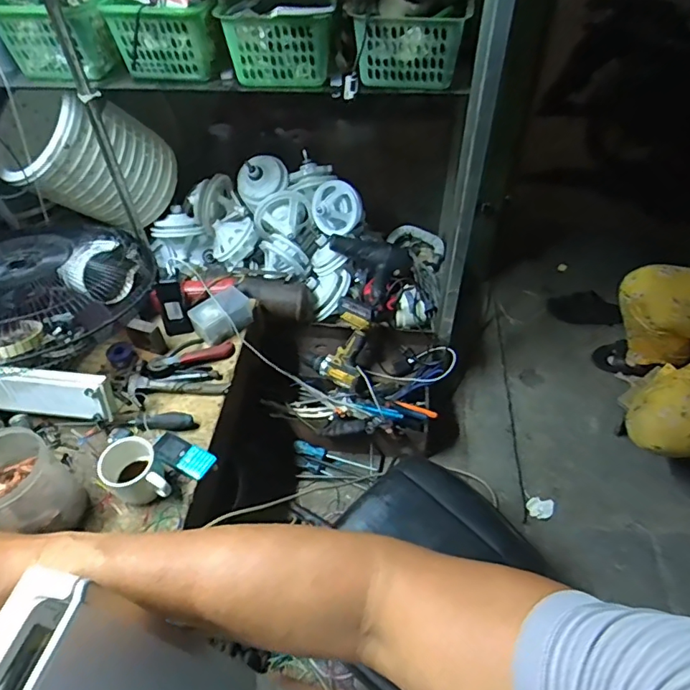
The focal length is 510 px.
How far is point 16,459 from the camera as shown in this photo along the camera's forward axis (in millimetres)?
913

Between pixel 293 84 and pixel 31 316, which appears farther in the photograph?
pixel 31 316

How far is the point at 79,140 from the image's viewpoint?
111.7 cm

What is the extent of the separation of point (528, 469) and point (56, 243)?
1.247 metres

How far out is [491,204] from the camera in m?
1.568

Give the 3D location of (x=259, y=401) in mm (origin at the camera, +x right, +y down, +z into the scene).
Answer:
(-227, 149, 1342)

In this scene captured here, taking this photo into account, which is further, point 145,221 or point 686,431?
point 145,221

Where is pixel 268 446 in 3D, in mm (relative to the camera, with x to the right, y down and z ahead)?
(-207, 275, 1376)

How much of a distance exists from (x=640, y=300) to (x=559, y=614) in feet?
3.587

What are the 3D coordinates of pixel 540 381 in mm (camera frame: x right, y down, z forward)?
(573, 108, 1487)

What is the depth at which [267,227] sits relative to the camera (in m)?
1.413

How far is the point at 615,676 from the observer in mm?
240

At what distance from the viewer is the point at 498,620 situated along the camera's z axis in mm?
299

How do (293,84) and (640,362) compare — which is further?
(640,362)

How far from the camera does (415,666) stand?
1.036 ft

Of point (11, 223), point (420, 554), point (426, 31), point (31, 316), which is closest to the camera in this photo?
point (420, 554)

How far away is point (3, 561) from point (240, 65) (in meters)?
0.886

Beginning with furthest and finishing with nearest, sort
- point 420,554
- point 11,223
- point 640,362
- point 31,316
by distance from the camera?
point 640,362 > point 11,223 > point 31,316 > point 420,554

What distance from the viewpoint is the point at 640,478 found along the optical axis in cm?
128.3

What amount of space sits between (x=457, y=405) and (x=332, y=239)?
0.578 m

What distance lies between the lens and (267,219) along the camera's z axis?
1403mm

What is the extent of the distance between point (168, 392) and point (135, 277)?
29.3 centimetres

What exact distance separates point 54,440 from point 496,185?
4.360 ft
